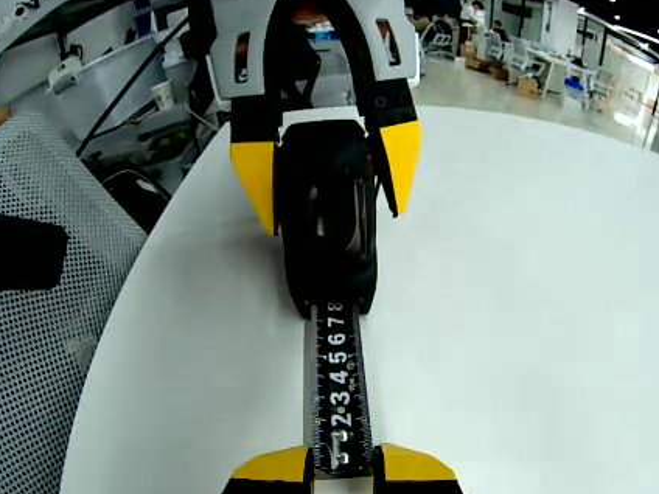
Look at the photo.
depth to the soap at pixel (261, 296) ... not visible
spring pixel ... not in view
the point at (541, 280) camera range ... 180 mm
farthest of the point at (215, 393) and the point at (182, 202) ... the point at (182, 202)
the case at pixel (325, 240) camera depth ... 144 mm
